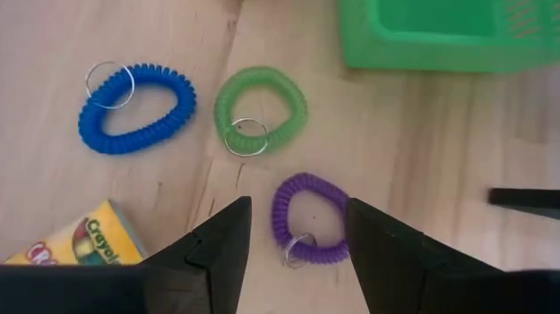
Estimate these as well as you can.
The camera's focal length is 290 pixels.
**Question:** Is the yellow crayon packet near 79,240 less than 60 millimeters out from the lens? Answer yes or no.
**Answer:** No

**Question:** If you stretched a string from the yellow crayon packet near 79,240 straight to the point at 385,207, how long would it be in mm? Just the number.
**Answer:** 160

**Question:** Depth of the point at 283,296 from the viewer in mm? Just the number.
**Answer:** 158

